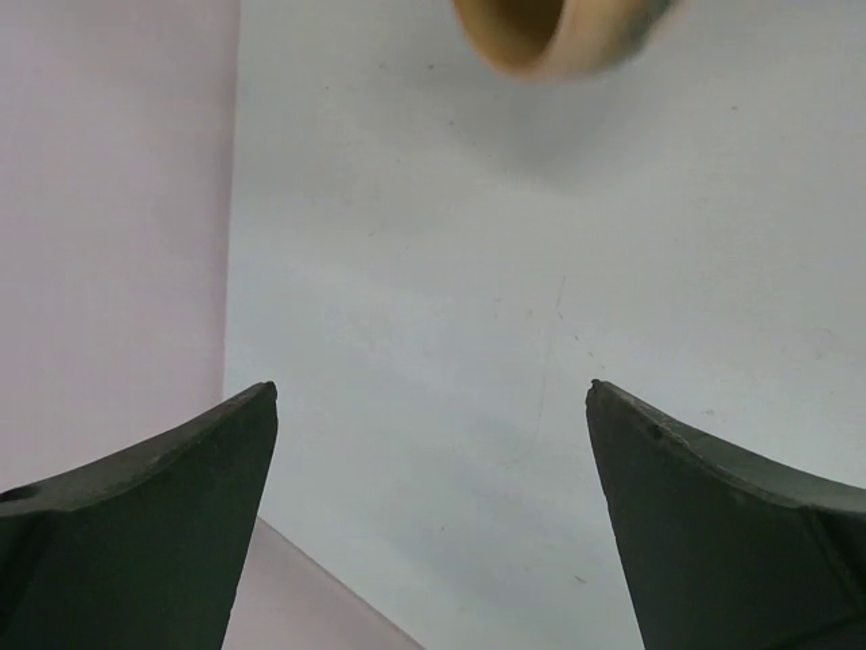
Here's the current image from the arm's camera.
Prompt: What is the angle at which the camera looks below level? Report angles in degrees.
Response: 53 degrees

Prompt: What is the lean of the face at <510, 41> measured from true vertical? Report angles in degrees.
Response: 44 degrees

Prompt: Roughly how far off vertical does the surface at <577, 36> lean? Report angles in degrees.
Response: 11 degrees

